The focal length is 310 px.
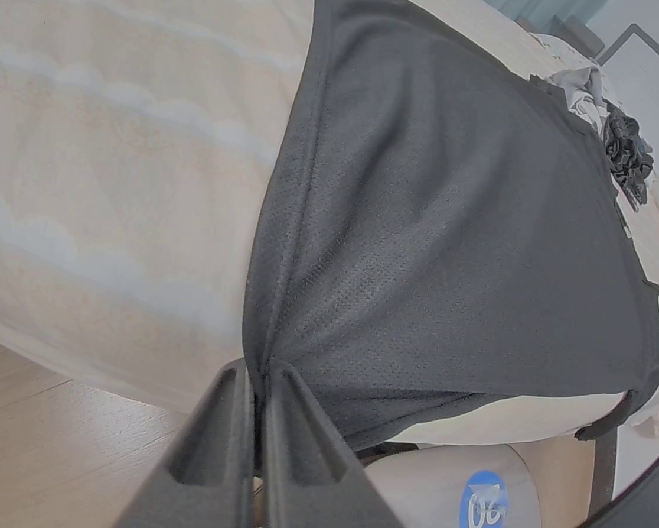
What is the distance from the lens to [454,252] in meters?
0.156

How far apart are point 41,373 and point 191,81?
48.4 cm

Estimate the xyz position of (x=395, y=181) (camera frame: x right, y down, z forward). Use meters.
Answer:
(0.034, -0.040, 0.152)

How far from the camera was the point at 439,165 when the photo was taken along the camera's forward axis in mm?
171

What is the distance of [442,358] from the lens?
13.8 cm

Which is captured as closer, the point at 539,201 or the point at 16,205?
the point at 16,205

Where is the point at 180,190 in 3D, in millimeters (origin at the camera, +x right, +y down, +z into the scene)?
(-55, -27, 103)

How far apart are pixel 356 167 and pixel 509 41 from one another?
82.7cm

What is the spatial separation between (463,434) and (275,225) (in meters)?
0.155

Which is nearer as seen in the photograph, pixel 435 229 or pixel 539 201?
pixel 435 229

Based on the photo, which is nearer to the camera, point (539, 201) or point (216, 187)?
point (216, 187)

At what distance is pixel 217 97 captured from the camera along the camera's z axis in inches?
4.98

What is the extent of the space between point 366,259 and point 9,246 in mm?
139

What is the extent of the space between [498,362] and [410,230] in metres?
0.084

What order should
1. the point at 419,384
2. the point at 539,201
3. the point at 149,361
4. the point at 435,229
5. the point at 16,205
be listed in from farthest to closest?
the point at 539,201
the point at 435,229
the point at 419,384
the point at 149,361
the point at 16,205

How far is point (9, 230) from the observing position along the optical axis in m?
0.070

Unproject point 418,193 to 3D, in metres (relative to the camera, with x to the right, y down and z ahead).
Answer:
(0.046, -0.034, 0.156)

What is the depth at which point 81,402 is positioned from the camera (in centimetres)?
34.9

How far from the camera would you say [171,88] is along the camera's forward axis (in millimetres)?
116

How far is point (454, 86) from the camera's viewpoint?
217 millimetres

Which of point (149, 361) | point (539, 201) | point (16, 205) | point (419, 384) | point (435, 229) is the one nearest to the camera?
point (16, 205)

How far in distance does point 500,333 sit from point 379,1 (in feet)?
0.930

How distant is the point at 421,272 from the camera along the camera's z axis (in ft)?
0.465
